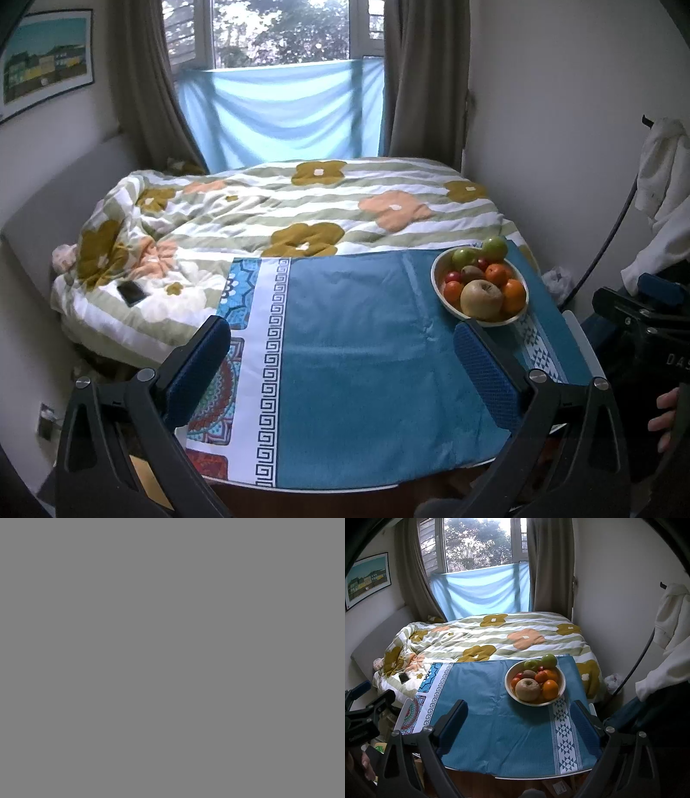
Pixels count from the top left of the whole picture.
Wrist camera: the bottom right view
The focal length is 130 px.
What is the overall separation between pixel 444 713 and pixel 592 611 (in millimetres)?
1285

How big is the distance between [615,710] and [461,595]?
79.74 inches

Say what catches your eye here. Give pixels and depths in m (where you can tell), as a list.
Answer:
- bed (479,638): 1.053 m
- brownish apple (527,689): 0.355 m
- white bowl (558,694): 0.385 m
- blue cloth (495,733): 0.326 m
- kiwi (528,674): 0.416 m
- phone (403,678)

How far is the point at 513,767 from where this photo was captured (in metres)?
0.253

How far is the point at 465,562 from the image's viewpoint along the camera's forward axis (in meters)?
1.164

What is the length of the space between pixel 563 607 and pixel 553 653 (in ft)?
2.972

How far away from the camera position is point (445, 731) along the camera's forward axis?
0.231ft

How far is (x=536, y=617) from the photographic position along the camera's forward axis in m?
1.236

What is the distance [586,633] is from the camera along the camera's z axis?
1.187m

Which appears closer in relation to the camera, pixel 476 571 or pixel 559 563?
pixel 559 563

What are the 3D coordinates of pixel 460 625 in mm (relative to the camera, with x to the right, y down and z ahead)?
(-594, -404, 1237)

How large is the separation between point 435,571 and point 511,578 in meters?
1.035

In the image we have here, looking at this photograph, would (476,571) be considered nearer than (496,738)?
No

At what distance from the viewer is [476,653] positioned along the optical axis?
2.980ft

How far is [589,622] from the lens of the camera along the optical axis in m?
1.084

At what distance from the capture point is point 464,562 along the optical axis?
1165 mm

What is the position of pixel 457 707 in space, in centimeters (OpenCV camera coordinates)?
(-4.8, 3.5, 9.5)

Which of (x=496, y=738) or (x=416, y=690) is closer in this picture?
(x=496, y=738)
